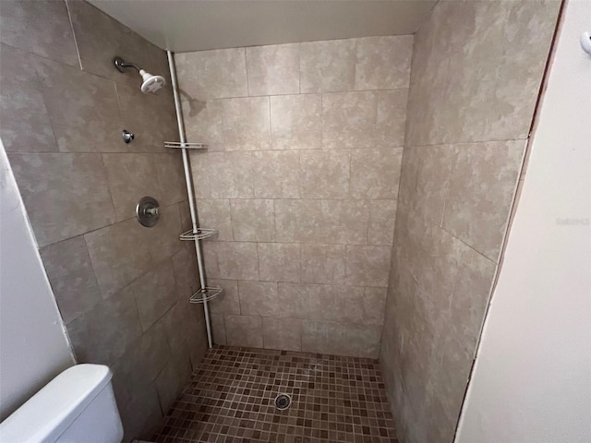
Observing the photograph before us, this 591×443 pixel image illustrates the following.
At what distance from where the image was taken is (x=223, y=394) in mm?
1534

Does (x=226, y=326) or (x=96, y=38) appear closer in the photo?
(x=96, y=38)

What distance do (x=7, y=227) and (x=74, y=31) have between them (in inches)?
30.2

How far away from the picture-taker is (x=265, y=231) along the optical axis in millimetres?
1596

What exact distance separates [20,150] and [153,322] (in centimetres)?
98

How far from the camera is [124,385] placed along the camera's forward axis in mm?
1105

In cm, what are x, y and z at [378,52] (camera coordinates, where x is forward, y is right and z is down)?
(125, 45, -93)

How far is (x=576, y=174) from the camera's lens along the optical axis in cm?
40

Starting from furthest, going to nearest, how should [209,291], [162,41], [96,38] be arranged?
1. [209,291]
2. [162,41]
3. [96,38]

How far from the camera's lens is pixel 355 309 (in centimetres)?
166

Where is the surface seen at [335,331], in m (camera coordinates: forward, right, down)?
(1.73, 0.30, 0.84)

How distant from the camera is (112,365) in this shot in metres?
1.04

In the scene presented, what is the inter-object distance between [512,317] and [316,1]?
1.29 m

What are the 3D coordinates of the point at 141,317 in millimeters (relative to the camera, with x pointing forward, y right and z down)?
(1196, -808, 507)

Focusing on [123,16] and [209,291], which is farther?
[209,291]

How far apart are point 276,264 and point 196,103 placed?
3.89ft

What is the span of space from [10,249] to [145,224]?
52 cm

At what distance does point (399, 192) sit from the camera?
1.39 metres

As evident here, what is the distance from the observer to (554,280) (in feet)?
1.43

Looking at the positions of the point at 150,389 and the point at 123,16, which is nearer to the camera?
the point at 123,16

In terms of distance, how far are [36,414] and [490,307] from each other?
1339mm

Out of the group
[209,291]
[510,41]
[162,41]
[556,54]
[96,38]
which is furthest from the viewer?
[209,291]

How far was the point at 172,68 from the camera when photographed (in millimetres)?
1388
